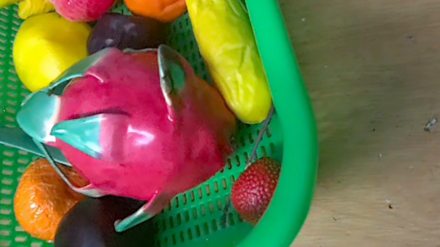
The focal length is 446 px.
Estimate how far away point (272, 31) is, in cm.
22.5
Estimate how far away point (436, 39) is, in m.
0.284
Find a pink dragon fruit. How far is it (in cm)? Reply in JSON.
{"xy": [143, 128], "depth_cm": 25.2}
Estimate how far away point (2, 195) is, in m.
0.330
